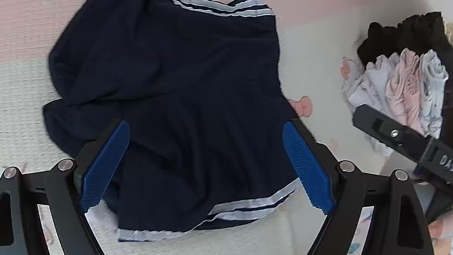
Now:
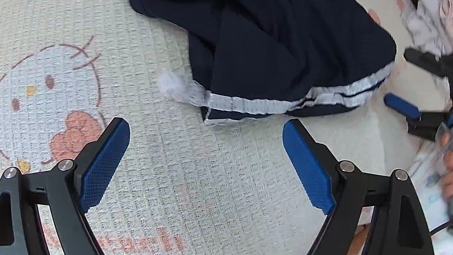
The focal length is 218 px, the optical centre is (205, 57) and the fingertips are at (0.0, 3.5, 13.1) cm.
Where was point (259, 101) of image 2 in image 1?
[157, 232]
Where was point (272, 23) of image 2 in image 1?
[176, 153]
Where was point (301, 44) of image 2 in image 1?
[204, 173]
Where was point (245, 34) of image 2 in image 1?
[146, 175]
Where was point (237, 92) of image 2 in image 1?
[139, 225]
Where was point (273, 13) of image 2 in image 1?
[179, 140]
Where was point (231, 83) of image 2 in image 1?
[134, 217]
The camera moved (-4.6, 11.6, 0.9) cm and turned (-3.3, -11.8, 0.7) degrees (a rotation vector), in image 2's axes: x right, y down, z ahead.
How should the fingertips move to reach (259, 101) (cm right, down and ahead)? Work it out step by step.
In image 1: (157, 232)
Lens distortion: too large to triangulate
Depth: about 14.5 cm
Right of the camera = (x - centre x) * depth / focal length = (259 - 205) * 14.5 / 218 = 3.6 cm
Down from the camera = (y - centre y) * depth / focal length = (101 - 57) * 14.5 / 218 = 2.9 cm
From the fingertips = (right, down, depth) - fingertips = (3.6, 2.9, 14.5) - (0.0, 3.5, 13.1) = (3.6, -0.6, 1.4) cm
If I closed now, would that point be between the fingertips? maybe
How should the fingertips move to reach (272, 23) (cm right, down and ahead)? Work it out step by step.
In image 1: (176, 153)
Lens distortion: too large to triangulate
Depth: about 18.8 cm
Right of the camera: about 6.0 cm
Down from the camera: about -3.1 cm
From the fingertips = (right, down, depth) - fingertips = (6.0, -3.1, 18.8) - (0.0, 3.5, 13.1) = (6.0, -6.6, 5.7) cm
If I closed now, would that point be between the fingertips? no
